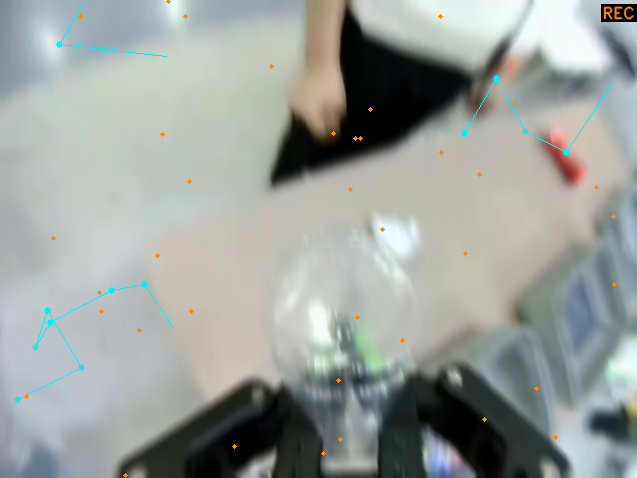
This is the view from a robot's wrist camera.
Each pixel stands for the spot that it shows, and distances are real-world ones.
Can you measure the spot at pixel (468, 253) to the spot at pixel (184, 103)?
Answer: 123.0 centimetres
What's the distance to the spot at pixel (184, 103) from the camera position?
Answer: 128.0 centimetres
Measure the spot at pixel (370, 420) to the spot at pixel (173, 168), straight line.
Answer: 129.2 centimetres
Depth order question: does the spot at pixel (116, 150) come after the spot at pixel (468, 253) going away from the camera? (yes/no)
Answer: Yes
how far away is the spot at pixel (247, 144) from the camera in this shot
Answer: 132.4 centimetres
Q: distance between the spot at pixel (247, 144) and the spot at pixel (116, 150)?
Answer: 50.8 centimetres
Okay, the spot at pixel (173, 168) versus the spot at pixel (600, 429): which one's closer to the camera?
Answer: The spot at pixel (600, 429)
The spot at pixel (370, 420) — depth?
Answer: 8.9 centimetres
